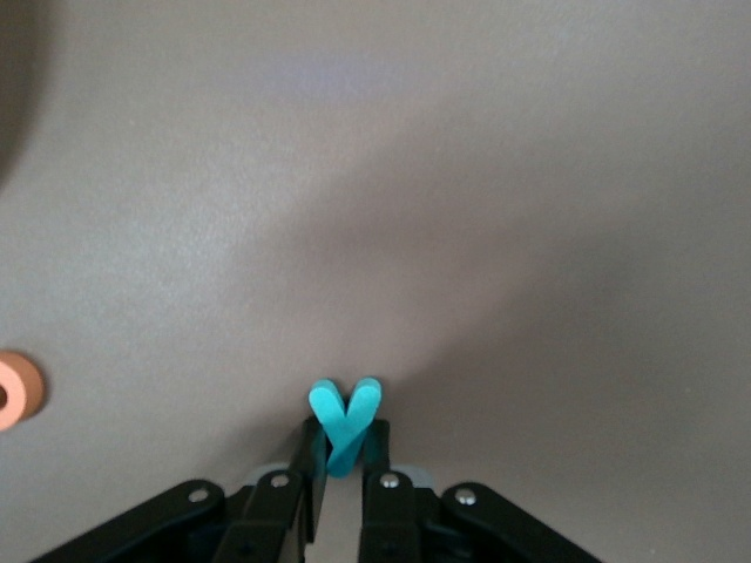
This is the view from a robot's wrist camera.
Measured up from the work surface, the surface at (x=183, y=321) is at 0.000 meters.
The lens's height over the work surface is 0.152 meters.
